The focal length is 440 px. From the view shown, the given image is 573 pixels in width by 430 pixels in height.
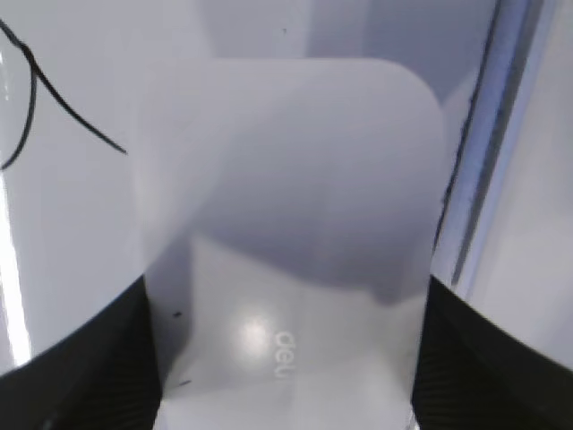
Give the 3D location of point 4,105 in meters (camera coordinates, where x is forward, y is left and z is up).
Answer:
(0.162, 0.104, 0.034)

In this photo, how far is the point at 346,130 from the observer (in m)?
0.092

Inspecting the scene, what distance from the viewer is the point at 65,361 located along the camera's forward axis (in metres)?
0.074

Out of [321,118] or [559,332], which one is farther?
[559,332]

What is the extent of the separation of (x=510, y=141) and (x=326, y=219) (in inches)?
4.53

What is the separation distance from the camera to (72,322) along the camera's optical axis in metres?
0.203

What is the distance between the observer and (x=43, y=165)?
0.563 ft

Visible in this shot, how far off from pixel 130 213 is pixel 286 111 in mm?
113

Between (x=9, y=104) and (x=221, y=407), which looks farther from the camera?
(x=9, y=104)

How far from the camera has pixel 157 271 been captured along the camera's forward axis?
102 mm

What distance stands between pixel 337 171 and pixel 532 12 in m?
0.116

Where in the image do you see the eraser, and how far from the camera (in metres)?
[295,224], 0.098 metres

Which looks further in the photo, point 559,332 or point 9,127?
point 559,332

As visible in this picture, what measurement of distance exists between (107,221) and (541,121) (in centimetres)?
17.8

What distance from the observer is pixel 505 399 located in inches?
2.49

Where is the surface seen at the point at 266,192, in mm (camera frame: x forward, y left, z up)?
(96, 5, 1)

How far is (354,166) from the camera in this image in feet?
0.308

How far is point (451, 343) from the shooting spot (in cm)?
8.3
